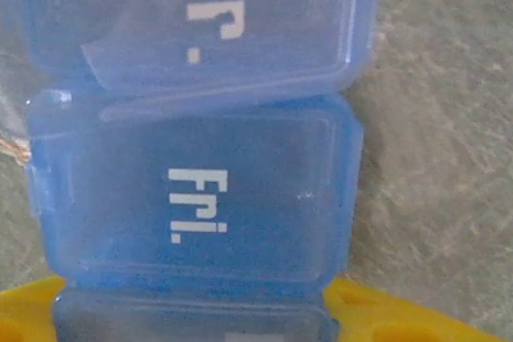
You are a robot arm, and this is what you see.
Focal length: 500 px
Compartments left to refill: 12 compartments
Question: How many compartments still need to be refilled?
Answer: There are 12 compartments left to refill.

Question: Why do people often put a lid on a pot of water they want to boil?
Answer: A lid traps heat and steam, so the water boils sooner.

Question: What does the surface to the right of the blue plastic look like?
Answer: It is a greyish-green surface with a mottled, streaky pattern.

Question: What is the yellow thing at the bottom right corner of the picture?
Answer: Part of a gripper

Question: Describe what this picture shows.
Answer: A close-up of a blue translucent pill organiser with a compartment marked "Fri.", lying on a mottled grey-green surface with yellow gripper parts at the bottom edge.

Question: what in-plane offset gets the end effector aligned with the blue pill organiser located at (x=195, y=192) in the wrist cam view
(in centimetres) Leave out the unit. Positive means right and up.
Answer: (-0.2, 3.5)

